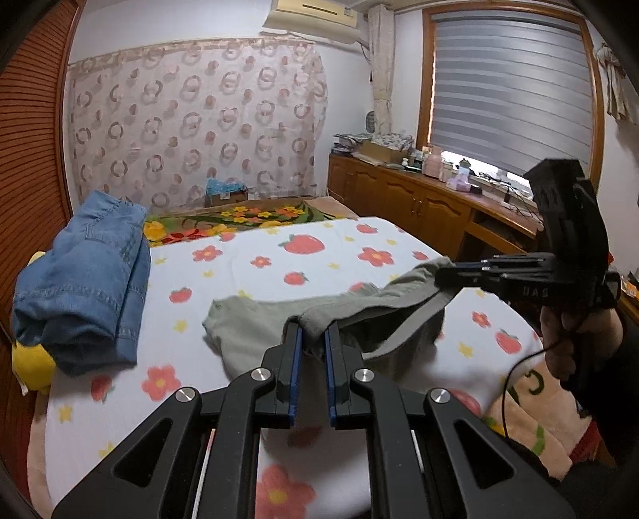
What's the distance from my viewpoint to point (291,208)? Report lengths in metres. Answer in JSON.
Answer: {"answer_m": 1.462}
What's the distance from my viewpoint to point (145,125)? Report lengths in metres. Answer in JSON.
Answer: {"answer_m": 1.346}
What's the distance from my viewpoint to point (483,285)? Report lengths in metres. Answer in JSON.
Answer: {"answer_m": 0.169}
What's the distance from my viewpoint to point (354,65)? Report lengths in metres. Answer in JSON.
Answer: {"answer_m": 1.795}
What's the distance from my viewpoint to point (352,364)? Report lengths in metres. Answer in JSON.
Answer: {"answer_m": 0.083}
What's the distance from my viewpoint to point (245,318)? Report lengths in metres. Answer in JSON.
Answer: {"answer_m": 0.244}
